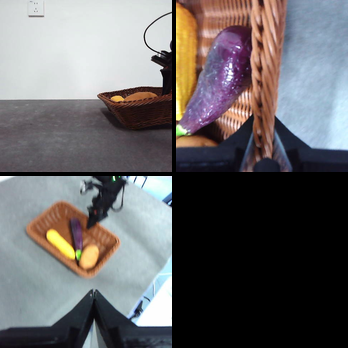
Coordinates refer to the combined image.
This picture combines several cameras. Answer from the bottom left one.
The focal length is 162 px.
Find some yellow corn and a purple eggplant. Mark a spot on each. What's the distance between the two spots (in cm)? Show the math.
Yellow corn: pixel (60, 243), depth ≈ 57.7 cm
Purple eggplant: pixel (76, 234), depth ≈ 62.1 cm
Gap in the image plane ≈ 6.4 cm
Depth gap = 62.1 - 57.7 = 4.4 cm
Total distance = √(gap in the image plane² + depth gap²) = √(6.4² + 4.4²) = 7.8 cm
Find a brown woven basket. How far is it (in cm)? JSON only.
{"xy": [33, 233], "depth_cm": 56.2}
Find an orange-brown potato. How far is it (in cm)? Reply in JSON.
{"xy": [89, 257], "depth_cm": 55.8}
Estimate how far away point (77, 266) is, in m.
0.579
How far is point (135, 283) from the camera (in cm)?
59.9
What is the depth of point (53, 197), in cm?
74.8
